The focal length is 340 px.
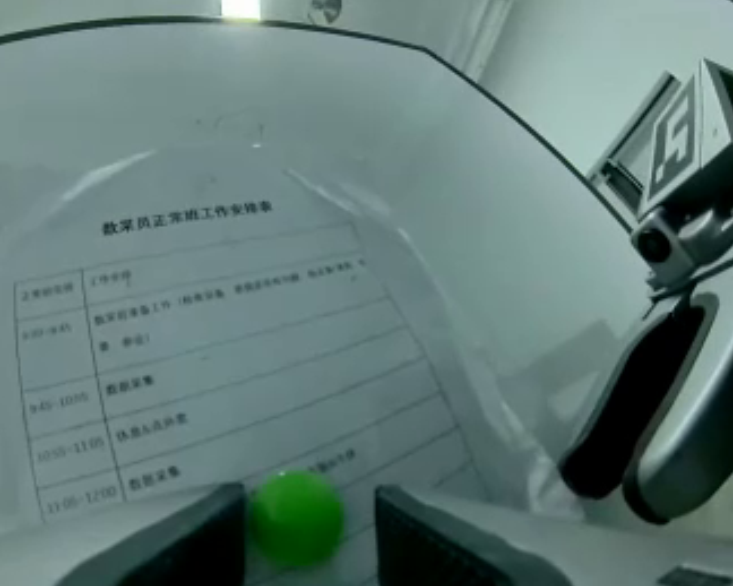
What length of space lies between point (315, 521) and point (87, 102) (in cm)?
26.5

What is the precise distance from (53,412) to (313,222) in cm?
13.7

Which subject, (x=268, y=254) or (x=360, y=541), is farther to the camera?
(x=268, y=254)

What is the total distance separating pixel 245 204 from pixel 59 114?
5.78 inches

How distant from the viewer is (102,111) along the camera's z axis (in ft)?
0.53

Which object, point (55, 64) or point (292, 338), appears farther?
point (55, 64)

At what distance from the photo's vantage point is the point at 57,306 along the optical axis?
105mm

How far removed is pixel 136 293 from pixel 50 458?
7.0 cm

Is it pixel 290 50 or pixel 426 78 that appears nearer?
pixel 290 50

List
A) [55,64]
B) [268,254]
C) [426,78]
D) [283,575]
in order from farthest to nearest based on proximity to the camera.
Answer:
[426,78], [55,64], [268,254], [283,575]

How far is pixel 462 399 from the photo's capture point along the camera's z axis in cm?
14.1

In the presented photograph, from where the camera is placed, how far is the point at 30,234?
99 millimetres

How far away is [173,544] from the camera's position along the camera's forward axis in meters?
0.06

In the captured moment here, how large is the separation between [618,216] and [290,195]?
1.424 ft

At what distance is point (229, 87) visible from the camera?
0.731 feet

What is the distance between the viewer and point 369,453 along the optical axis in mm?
112

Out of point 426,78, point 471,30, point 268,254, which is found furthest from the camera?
point 471,30

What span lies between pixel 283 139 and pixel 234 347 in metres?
0.15

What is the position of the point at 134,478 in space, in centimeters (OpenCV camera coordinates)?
(-7.3, 6.0, 8.4)

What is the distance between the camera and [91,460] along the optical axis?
3.06 inches

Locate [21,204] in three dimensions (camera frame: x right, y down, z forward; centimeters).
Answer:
(-14.8, -4.3, 10.3)

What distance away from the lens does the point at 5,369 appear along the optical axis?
0.09 m

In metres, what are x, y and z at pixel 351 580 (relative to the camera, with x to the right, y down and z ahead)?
(-0.002, 0.098, 0.095)
